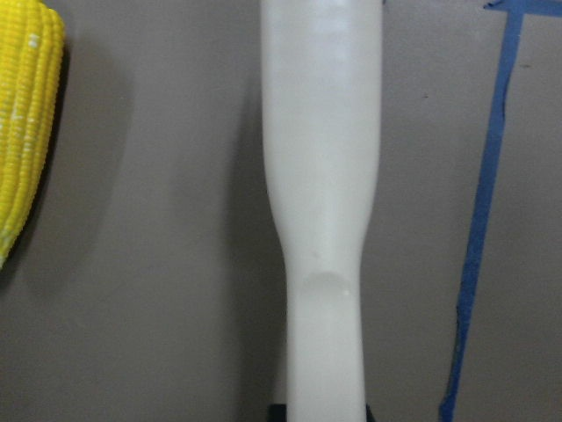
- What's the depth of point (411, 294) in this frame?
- Around 10.3 inches
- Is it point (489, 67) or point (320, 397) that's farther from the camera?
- Point (489, 67)
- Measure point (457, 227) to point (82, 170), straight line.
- Around 10.1 inches
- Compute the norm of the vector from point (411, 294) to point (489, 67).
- Around 6.0 inches
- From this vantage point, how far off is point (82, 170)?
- Around 11.3 inches
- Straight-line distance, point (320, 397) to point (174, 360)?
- Around 7.2 inches
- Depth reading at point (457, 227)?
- Around 10.2 inches
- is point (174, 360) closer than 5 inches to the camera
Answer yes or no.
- No
